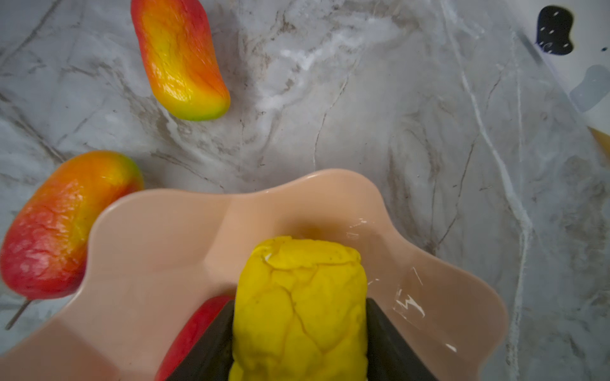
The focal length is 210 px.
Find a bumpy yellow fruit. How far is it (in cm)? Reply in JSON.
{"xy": [299, 320], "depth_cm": 7.2}
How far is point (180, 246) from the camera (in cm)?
11.0
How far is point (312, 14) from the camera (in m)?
0.177
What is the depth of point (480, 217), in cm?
18.8
